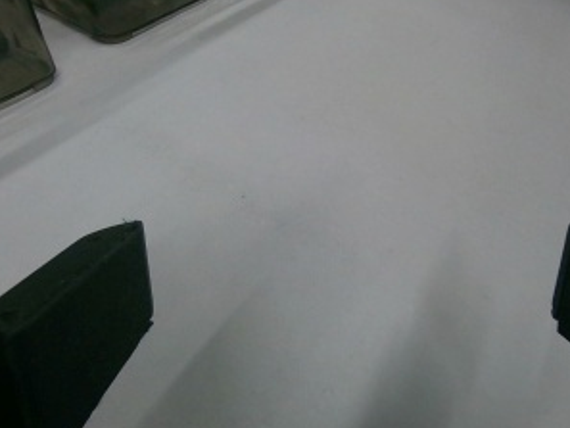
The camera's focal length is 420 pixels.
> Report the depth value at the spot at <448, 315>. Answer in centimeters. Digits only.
12.9
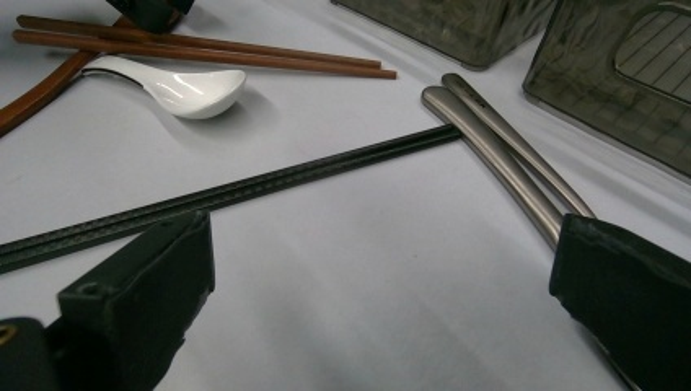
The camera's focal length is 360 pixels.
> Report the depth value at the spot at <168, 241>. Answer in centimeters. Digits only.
6.8
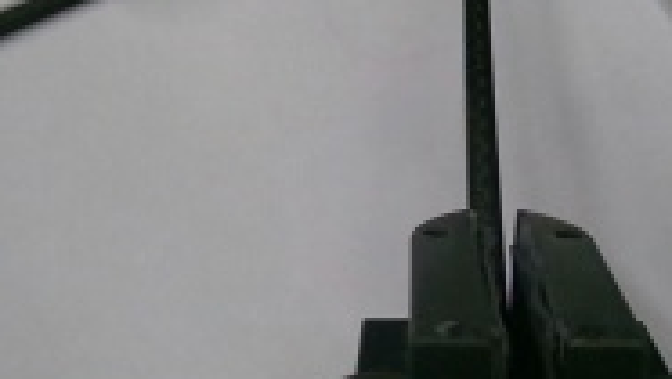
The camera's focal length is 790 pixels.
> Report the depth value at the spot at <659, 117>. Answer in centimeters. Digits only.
16.4
